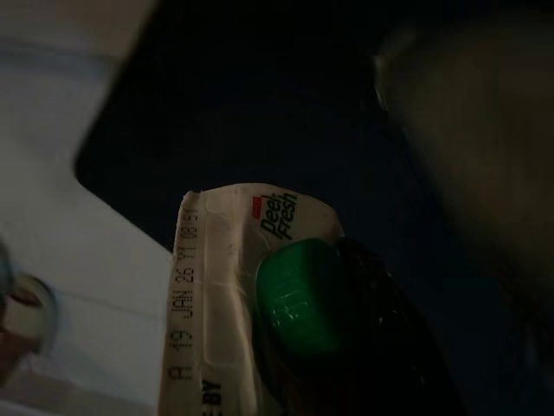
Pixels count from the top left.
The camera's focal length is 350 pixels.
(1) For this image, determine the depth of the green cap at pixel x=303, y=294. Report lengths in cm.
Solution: 7.2 centimetres
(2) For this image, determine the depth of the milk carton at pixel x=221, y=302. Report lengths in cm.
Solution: 7.5 centimetres
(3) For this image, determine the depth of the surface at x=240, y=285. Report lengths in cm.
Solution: 7.9 centimetres
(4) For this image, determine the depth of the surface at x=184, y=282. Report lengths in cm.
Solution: 7.9 centimetres
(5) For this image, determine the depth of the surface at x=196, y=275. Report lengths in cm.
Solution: 8.0 centimetres
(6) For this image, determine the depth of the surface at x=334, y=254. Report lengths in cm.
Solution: 8.2 centimetres
